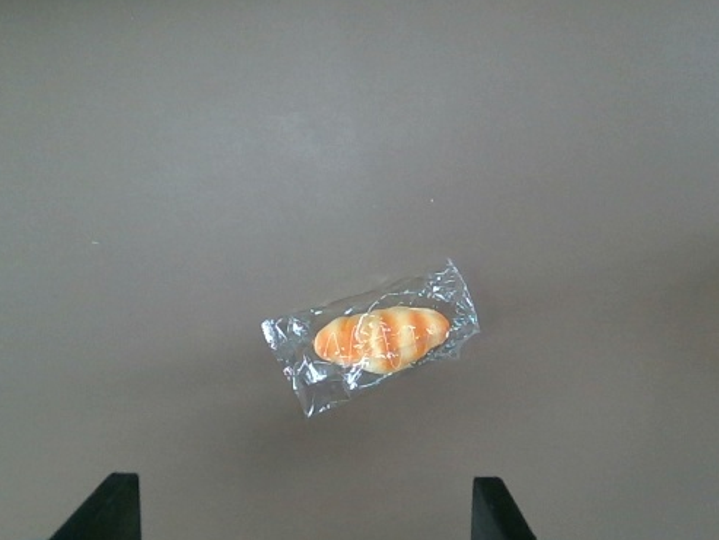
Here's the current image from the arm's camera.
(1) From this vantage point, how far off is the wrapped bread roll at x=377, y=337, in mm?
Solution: 554
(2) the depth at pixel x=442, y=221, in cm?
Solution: 56.9
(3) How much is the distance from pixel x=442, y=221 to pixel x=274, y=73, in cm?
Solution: 21.7
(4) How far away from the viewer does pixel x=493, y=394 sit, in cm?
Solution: 59.7
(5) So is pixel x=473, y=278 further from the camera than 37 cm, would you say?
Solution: yes
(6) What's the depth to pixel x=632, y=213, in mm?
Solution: 584
